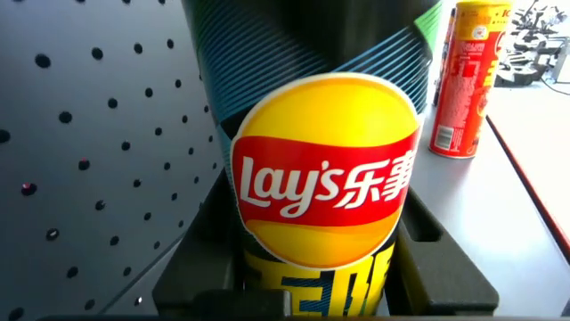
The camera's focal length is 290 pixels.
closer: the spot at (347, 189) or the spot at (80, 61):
spot at (347, 189)
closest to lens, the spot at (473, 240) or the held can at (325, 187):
held can at (325, 187)
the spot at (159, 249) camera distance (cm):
21.6
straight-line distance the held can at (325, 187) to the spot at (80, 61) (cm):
15.5
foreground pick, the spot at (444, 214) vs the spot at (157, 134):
spot at (157, 134)
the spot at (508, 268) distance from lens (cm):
24.7
